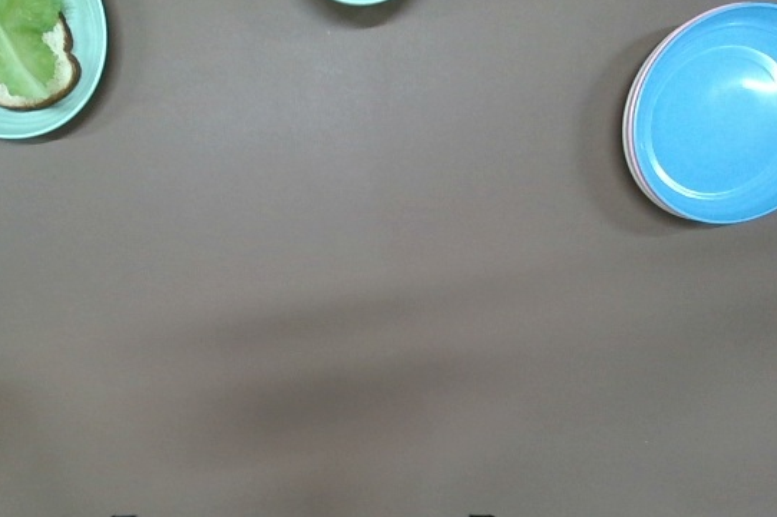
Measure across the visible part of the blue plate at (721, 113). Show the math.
True span ≈ 19.9 cm
Edge pixels: (708, 10), (708, 224)
Apparent span = 224 − 10 = 214 px
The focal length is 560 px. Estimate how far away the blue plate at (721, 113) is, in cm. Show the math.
Depth = focal length × true span / apparent span = 560 × 19.9 / 214 = 52.1 cm
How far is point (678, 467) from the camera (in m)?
0.657
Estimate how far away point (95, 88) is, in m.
0.539
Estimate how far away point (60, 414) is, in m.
0.624
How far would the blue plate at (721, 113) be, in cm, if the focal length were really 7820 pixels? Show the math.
Depth = focal length × true span / apparent span = 7820 × 19.9 / 214 = 727.2 cm
